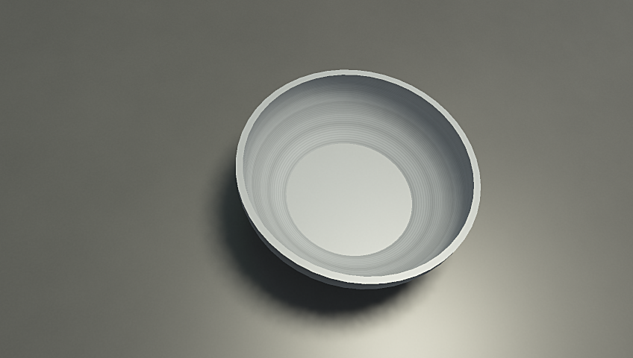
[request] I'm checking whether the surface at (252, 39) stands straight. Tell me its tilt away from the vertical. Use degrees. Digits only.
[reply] 90
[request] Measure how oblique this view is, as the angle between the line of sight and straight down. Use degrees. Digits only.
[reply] 30
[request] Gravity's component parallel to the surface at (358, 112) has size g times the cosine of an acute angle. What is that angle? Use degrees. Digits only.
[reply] 44
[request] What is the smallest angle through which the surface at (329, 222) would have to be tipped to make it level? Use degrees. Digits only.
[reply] 0
